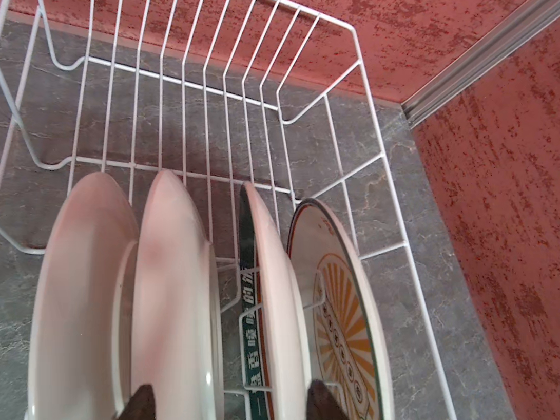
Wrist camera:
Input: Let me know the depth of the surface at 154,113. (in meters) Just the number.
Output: 0.366
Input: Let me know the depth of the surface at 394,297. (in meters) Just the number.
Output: 0.457
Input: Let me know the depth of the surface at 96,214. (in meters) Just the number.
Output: 0.159
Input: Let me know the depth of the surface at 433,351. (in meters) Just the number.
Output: 0.290
